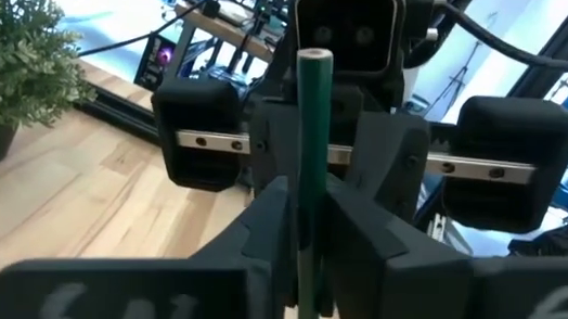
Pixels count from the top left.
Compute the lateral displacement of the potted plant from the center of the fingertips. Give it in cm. 26.3 centimeters to the left
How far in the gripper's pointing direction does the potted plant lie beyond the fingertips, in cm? about 22.7 centimeters
